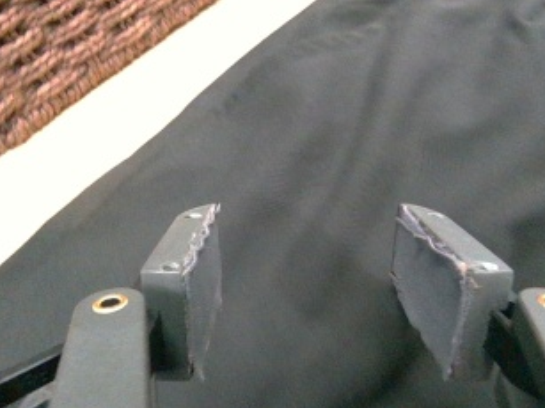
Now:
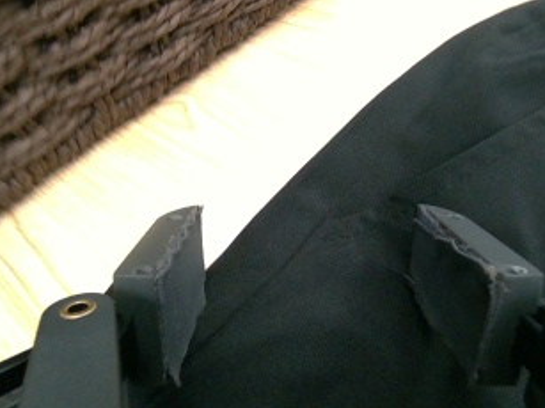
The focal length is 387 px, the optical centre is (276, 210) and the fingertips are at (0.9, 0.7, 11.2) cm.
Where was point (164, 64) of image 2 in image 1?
[130, 36]
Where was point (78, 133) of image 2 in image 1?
[79, 82]
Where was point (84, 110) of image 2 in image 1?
[81, 67]
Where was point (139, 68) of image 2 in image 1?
[113, 40]
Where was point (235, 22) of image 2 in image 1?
[179, 7]
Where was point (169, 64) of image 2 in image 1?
[134, 36]
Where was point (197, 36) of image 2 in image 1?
[152, 17]
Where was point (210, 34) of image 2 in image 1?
[161, 16]
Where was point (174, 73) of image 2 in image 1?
[139, 42]
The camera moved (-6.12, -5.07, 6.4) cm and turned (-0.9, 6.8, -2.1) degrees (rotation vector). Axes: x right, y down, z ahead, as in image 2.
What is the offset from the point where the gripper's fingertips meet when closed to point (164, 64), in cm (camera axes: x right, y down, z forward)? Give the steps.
Same point in image 1: (130, 36)
Lens distortion: small
Without the rotation = (130, 36) rotated by (0.9, -6.8, 2.1) degrees = (81, 13)
Parallax in x = 81 - 164 = -83 px
Pixels from centre = 81 - 276 = -195 px
Depth = (focal length * move right - pixels from centre * move ahead) / parallax = (387 * (-6.12) - (-195) * 6.4) / (-83) = (-2368.44 - (-1248)) / (-83) = -1120.44 / (-83) = 13.5 cm
Right of the camera = (x - centre x) * depth / focal length = (164 - 276) * 13.5 / 387 = -3.9 cm
Down from the camera = (y - centre y) * depth / focal length = (64 - 210) * 13.5 / 387 = -5.1 cm
Offset = (right, down, depth) - fingertips = (-3.9, -5.1, 13.5) - (0.9, 0.7, 11.2) = (-4.8, -5.8, 2.3) cm
Between the fingers? no
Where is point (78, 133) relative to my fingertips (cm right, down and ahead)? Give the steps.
Same point in image 1: (79, 82)
Lens distortion: small
Without the rotation = (79, 82) rotated by (0.9, -6.8, 2.1) degrees = (21, 57)
Parallax in y = 57 - 133 = -76 px
Pixels from centre = 57 - 210 = -153 px
Depth = (focal length * move down - pixels from centre * move ahead) / parallax = (387 * (-5.07) - (-153) * 6.4) / (-76) = (-1962.09 - (-979.2)) / (-76) = -982.89 / (-76) = 12.9 cm
Right of the camera = (x - centre x) * depth / focal length = (78 - 276) * 12.9 / 387 = -6.6 cm
Down from the camera = (y - centre y) * depth / focal length = (133 - 210) * 12.9 / 387 = -2.6 cm
Offset = (right, down, depth) - fingertips = (-6.6, -2.6, 12.9) - (0.9, 0.7, 11.2) = (-7.5, -3.3, 1.7) cm
Between the fingers? no
